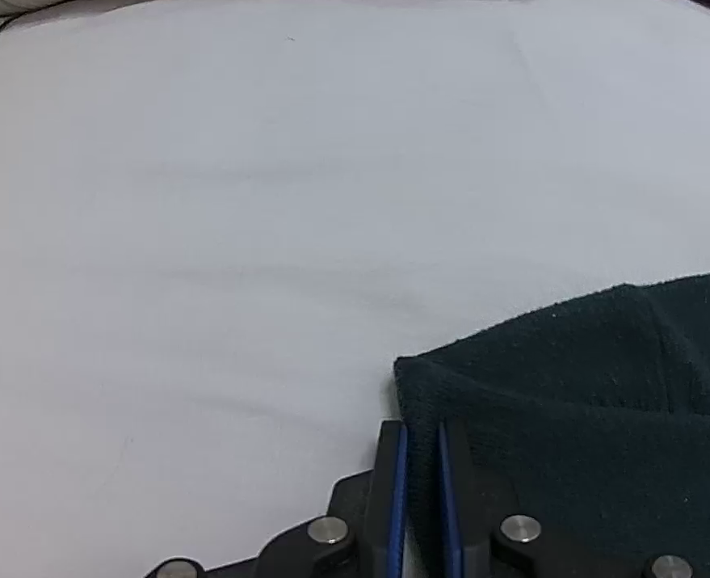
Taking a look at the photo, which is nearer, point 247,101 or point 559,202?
point 559,202

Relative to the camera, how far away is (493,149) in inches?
8.58

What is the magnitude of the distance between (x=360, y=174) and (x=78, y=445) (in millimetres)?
149

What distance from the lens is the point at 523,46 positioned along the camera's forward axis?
296 millimetres

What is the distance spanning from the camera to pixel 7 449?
12.8cm

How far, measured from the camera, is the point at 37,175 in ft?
0.71

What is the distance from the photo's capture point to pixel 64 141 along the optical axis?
23.4cm

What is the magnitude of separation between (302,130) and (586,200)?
0.13 metres

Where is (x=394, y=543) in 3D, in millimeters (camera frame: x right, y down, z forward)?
(6, 43, 76)

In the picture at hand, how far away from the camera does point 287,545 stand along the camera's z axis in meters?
0.07

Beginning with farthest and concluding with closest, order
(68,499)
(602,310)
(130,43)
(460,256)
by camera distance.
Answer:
(130,43)
(460,256)
(602,310)
(68,499)

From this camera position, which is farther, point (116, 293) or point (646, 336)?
point (116, 293)

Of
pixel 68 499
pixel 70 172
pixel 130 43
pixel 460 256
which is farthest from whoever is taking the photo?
pixel 130 43

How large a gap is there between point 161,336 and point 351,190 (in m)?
0.09

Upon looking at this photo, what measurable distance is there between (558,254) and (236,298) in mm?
118

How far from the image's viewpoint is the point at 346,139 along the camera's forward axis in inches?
8.76

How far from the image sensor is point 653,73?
0.933 feet

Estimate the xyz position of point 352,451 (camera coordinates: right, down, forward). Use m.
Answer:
(-0.001, 0.045, 0.132)

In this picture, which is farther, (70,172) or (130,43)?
(130,43)

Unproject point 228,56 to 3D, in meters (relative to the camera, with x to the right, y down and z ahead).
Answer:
(-0.083, -0.147, 0.285)

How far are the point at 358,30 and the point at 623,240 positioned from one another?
22.9 centimetres

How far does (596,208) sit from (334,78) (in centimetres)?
15.8

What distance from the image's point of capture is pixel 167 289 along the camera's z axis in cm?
16.8
